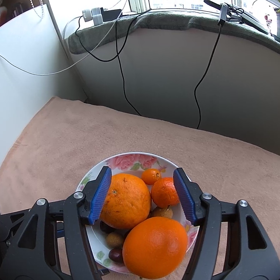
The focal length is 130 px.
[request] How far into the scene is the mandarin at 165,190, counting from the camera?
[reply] 14 cm
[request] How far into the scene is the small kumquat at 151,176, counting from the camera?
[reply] 16 cm
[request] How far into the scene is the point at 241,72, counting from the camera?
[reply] 20 cm
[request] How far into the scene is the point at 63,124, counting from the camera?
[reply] 31 cm
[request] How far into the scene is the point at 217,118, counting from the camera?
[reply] 33 cm
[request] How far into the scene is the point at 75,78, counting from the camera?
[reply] 48 cm
